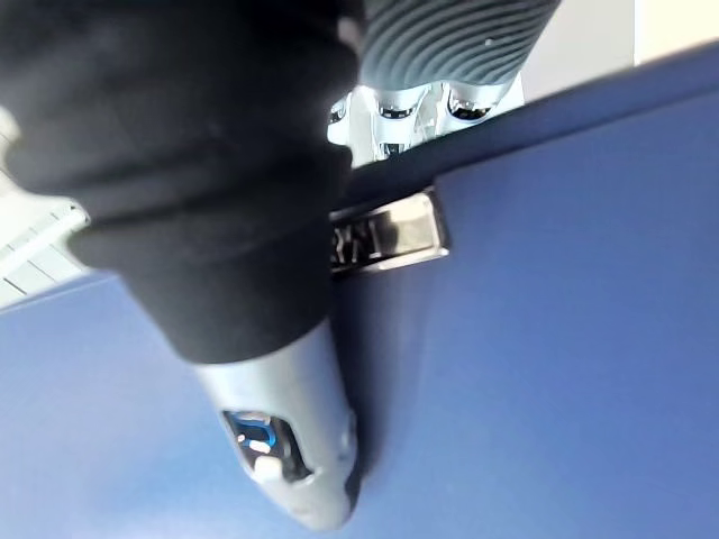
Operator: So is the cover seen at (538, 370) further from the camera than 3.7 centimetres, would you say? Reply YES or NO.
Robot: YES
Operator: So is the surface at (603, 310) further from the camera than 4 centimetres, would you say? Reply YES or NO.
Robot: YES
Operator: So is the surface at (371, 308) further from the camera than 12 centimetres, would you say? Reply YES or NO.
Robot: NO
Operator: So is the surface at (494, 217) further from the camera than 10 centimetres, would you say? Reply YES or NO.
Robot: NO
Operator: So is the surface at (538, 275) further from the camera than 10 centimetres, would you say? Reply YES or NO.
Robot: NO
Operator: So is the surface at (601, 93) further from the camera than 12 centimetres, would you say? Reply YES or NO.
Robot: NO
